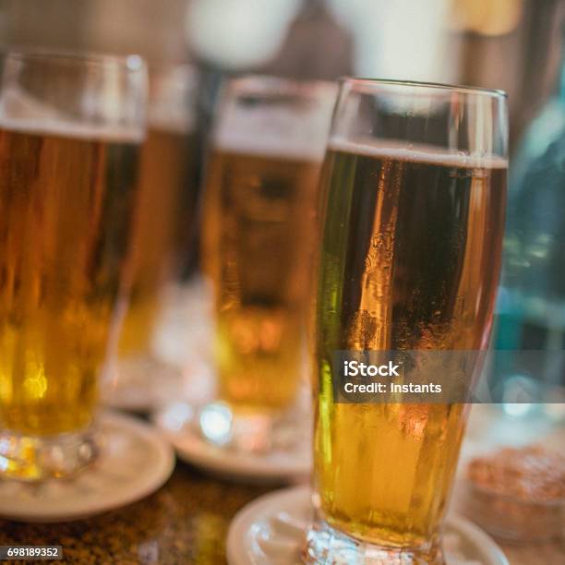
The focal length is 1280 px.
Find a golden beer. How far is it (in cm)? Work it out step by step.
Pixel: (389, 306)
Edges: (374, 542), (418, 147)
Size in pixels = √((418 - 374)² + (542 - 147)²) = 397 px
Physical size ≈ 13.8 cm
Distance from the camera = focal length · physical size / size in pixels = 1280 · 13.8 / 397 = 44.5 cm
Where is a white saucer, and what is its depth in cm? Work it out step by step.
Pixel: (227, 456)
Edges: (153, 421), (308, 476)
Size in pixels = √((308 - 153)² + (476 - 421)²) = 164 px
Physical size ≈ 7.2 cm
Distance from the camera = focal length · physical size / size in pixels = 1280 · 7.2 / 164 = 56.2 cm
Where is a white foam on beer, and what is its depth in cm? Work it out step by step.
Pixel: (418, 153)
Edges: (328, 144), (507, 164)
Size in pixels = √((507 - 328)² + (164 - 144)²) = 180 px
Physical size ≈ 6.2 cm
Distance from the camera = focal length · physical size / size in pixels = 1280 · 6.2 / 180 = 44.1 cm
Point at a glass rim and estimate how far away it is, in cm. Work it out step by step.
Pixel: (425, 86)
Edges: (340, 78), (506, 93)
Size in pixels = √((506 - 340)² + (93 - 78)²) = 167 px
Physical size ≈ 5.7 cm
Distance from the camera = focal length · physical size / size in pixels = 1280 · 5.7 / 167 = 43.7 cm
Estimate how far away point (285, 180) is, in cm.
60.0
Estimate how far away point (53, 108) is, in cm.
50.6
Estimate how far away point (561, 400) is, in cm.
69.2
